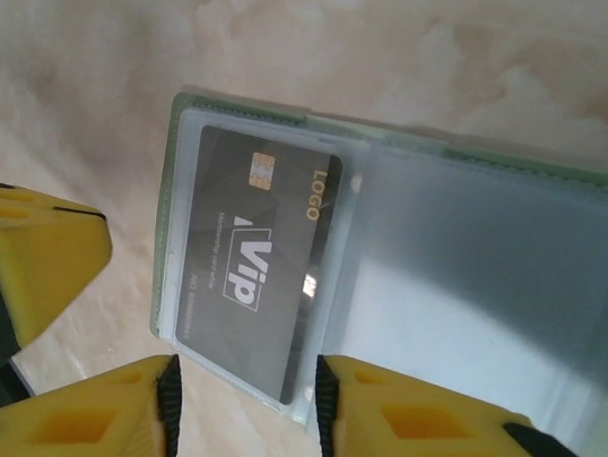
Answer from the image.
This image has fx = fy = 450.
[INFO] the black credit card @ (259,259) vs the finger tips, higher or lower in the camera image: higher
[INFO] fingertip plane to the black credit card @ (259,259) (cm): 5.8
